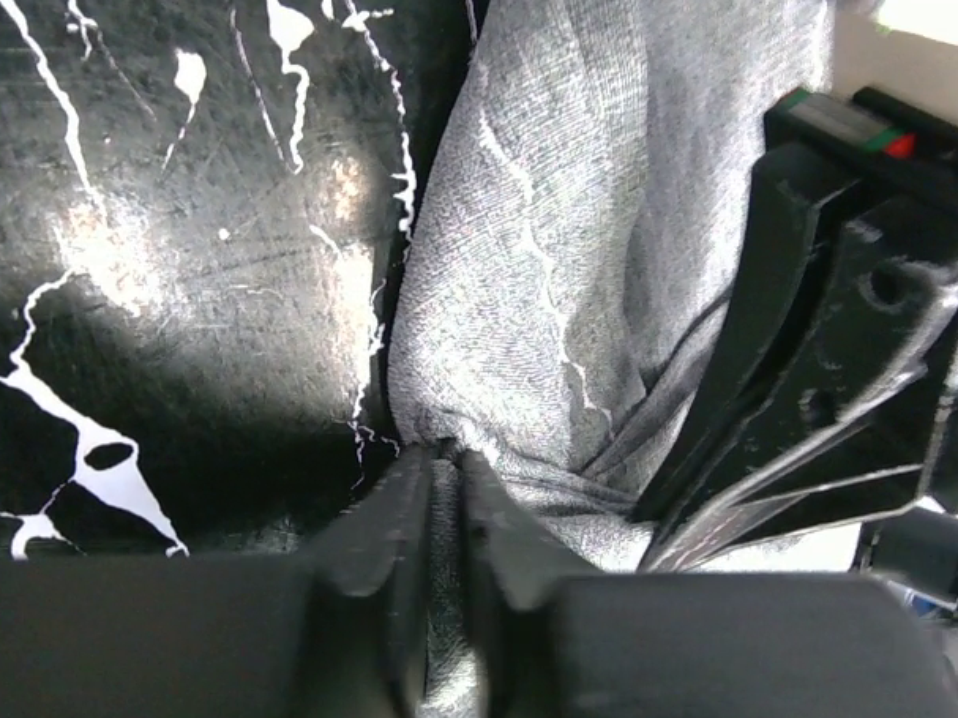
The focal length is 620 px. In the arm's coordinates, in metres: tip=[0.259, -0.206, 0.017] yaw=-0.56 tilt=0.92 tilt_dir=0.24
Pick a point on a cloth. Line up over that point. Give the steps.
Cloth: at (576, 248)
Spot straight below the gripper: (450, 464)
Offset right in the image: about 0.039 m
Offset up in the image: about 0.051 m
Image right, in the arm's axes = (cos(yaw), sin(yaw)) = (cos(-0.56), sin(-0.56)) = (0.847, -0.531)
Image up, in the arm's axes = (-sin(yaw), cos(yaw)) = (0.531, 0.847)
Move = offset right * image right + offset up * image up = 0.039 * (0.847, -0.531) + 0.051 * (0.531, 0.847) = (0.060, 0.022) m
Goal = tip + move = (0.259, -0.206) + (0.060, 0.022) = (0.319, -0.184) m
Length of the move = sqrt(0.060^2 + 0.022^2) = 0.064 m
Lined up before the move (within 0.02 m)? 0.064 >= 0.02, so no
